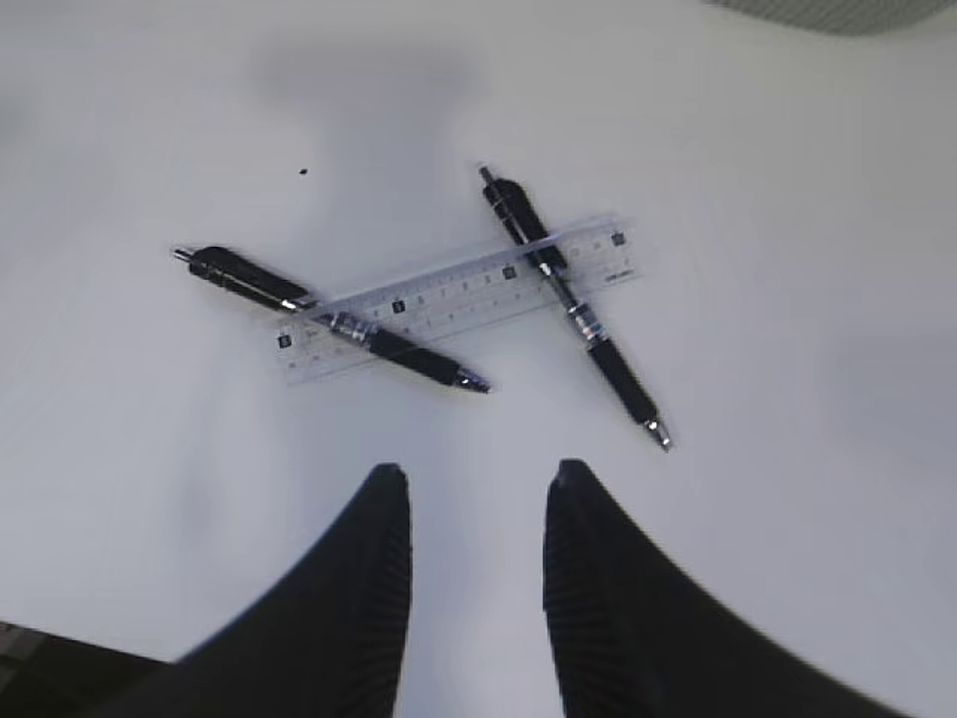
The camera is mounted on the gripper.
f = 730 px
Figure out whether the pen at pixel (217, 265) lies left or right of the hand.
left

The distance from the gripper fingertips to the ruler at pixel (476, 292) is what? Roughly is fine.
~0.20 m

how far forward must the claw go to be level with the pen at pixel (217, 265)
Roughly is fine.
~0.20 m

